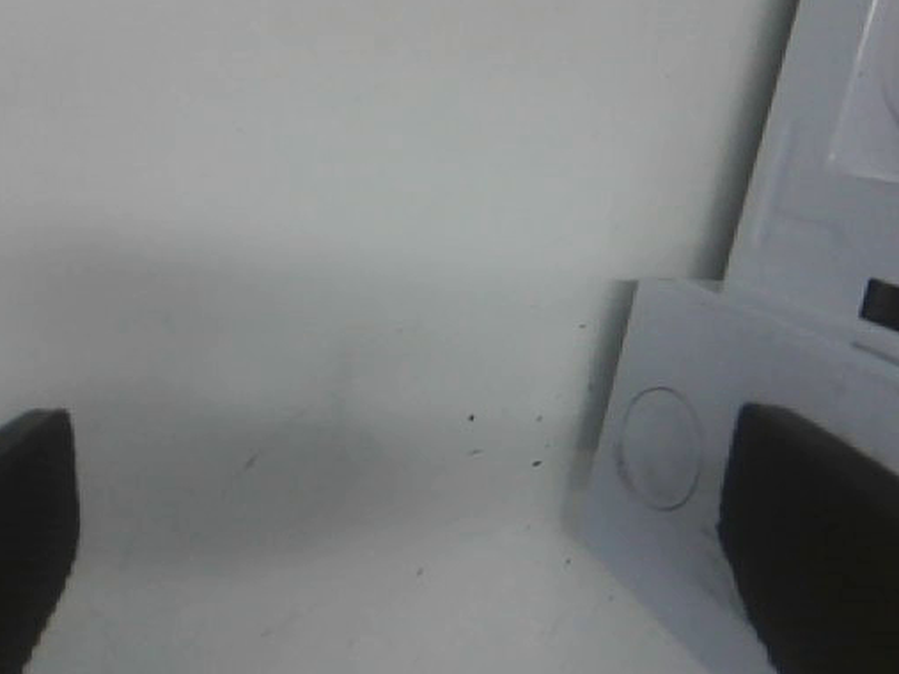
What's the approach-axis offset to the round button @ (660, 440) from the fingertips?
13.1 cm
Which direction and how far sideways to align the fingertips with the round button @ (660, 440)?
8.2 cm right
